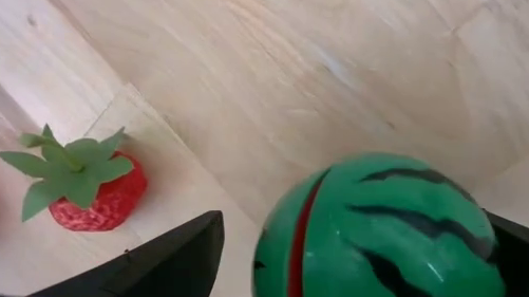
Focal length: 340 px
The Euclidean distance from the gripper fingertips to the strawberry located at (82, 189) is 85 millimetres.
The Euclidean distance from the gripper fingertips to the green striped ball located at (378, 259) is 42 millimetres.
